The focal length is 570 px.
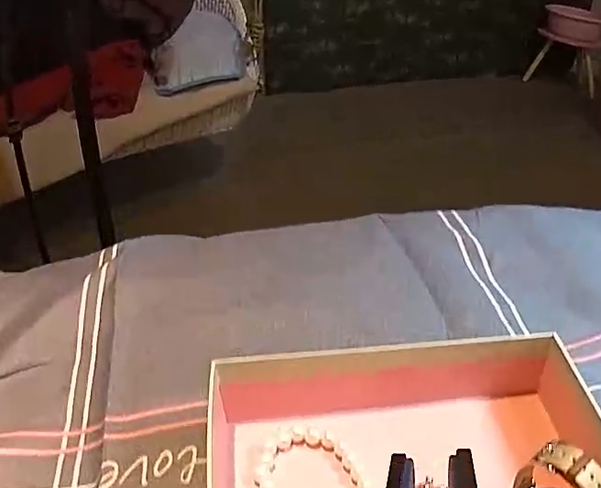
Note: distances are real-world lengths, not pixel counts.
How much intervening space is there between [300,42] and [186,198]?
3.465 ft

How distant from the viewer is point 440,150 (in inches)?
76.26

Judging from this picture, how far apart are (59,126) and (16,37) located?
0.34 m

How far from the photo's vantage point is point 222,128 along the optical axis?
1.55m

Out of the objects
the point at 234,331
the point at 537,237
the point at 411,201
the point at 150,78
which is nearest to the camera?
the point at 234,331

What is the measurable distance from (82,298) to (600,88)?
3.01 metres

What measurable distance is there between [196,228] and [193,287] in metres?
1.15

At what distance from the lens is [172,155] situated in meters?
1.98

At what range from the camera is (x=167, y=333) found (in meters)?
0.40

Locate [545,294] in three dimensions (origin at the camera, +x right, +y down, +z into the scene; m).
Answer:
(0.188, 0.037, 0.404)

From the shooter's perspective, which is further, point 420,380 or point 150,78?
point 150,78

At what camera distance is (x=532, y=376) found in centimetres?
31.9

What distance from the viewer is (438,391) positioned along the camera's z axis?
0.32m

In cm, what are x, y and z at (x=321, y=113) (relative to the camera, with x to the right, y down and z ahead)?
(6.9, -53.1, 227.0)

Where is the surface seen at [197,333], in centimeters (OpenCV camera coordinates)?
(-7.4, 6.1, 39.3)

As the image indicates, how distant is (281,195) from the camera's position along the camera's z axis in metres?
1.70

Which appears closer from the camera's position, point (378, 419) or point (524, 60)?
point (378, 419)

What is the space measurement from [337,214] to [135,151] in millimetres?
584

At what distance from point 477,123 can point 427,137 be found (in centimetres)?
29.7

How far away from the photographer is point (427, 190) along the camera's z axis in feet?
5.56

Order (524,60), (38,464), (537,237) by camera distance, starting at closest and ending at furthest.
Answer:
(38,464) < (537,237) < (524,60)

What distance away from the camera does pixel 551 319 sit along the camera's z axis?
1.257 ft

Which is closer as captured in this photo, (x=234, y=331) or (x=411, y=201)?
(x=234, y=331)
